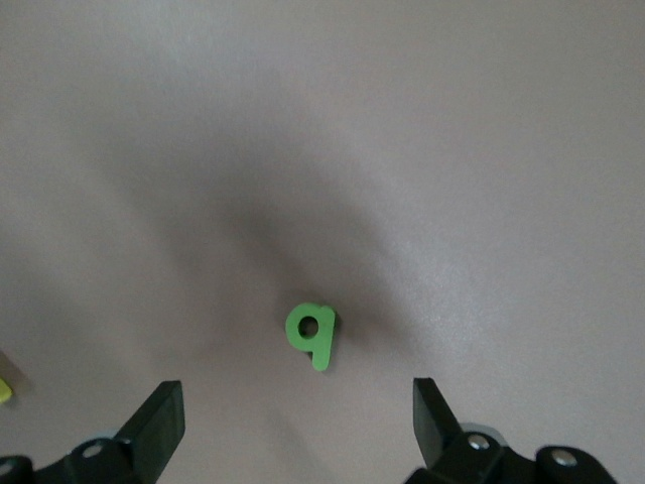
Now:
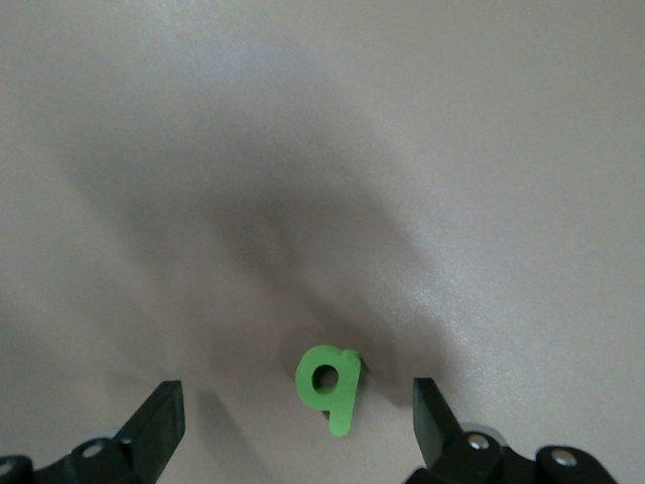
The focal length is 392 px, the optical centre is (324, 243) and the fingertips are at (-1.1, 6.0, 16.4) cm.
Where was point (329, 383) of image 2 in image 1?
[311, 330]
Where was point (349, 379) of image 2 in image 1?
[326, 327]
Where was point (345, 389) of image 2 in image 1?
[323, 335]
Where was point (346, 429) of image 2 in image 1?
[325, 365]
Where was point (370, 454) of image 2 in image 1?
[345, 385]
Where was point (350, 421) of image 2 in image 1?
[328, 360]
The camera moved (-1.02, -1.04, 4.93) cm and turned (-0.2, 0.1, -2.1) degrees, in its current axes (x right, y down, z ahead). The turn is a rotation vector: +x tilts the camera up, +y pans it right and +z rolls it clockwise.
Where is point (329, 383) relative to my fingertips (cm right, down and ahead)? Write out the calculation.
In image 1: (311, 330)
Lens distortion: small
Corrected for the turn = (311, 330) rotated by (0.2, -0.1, 2.1) degrees = (307, 328)
Parallax in y = 328 - 383 = -55 px
Pixels from centre = 328 - 243 = 85 px
Depth = (focal length × move down - pixels from centre × move ahead) / parallax = (392 × (-1.04) - 85 × 4.93) / (-55) = (-407.68 - 419.05) / (-55) = -826.73 / (-55) = 15.0 cm
Right of the camera = (x - centre x) × depth / focal length = (329 - 324) × 15.0 / 392 = 0.2 cm
Down from the camera = (y - centre y) × depth / focal length = (383 - 243) × 15.0 / 392 = 5.4 cm
Offset = (right, down, depth) - fingertips = (0.2, 5.4, 15.0) - (-1.1, 6.0, 16.4) = (1.3, -0.6, -1.4) cm
Between the fingers? yes
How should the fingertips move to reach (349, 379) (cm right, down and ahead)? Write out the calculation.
In image 1: (326, 327)
Lens distortion: small
Corrected for the turn = (326, 327) rotated by (0.2, -0.1, 2.1) degrees = (322, 326)
Parallax in y = 326 - 379 = -53 px
Pixels from centre = 326 - 243 = 83 px
Depth = (focal length × move down - pixels from centre × move ahead) / parallax = (392 × (-1.04) - 83 × 4.93) / (-53) = (-407.68 - 409.19) / (-53) = -816.87 / (-53) = 15.4 cm
Right of the camera = (x - centre x) × depth / focal length = (349 - 324) × 15.4 / 392 = 1.0 cm
Down from the camera = (y - centre y) × depth / focal length = (379 - 243) × 15.4 / 392 = 5.3 cm
Offset = (right, down, depth) - fingertips = (1.0, 5.3, 15.4) - (-1.1, 6.0, 16.4) = (2.1, -0.7, -1.0) cm
Between the fingers? maybe
